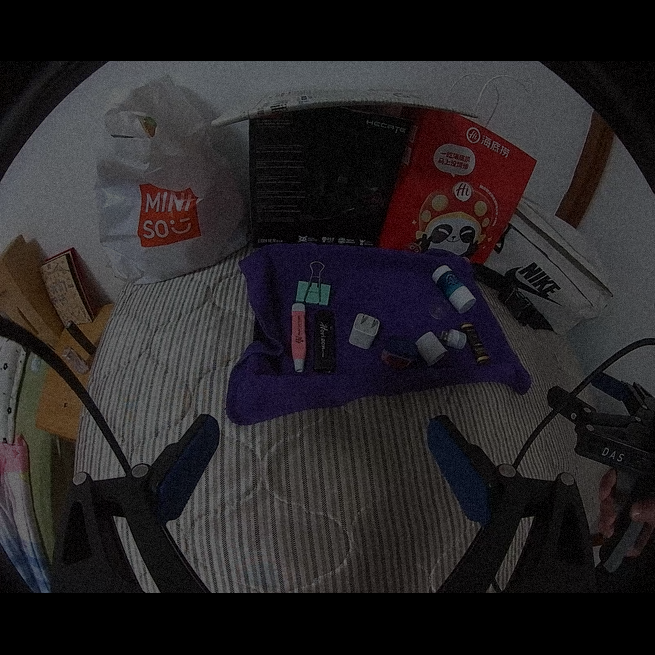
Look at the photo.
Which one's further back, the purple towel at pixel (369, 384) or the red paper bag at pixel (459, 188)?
The red paper bag.
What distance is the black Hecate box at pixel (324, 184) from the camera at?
11.8 in.
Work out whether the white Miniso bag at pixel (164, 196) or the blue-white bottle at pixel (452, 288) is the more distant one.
The blue-white bottle.
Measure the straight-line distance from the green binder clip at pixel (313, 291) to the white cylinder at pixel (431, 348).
6.3 in.
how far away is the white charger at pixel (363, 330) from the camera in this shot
10.7 in.
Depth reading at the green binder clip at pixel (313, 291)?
12.3 in.
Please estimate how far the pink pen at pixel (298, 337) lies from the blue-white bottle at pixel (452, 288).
9.6 in.
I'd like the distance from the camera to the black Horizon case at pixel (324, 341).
10.9 in.
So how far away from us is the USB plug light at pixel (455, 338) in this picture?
11.5 in.
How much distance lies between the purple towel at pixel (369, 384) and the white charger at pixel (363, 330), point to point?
2.5 in.
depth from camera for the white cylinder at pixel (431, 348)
10.7 in.
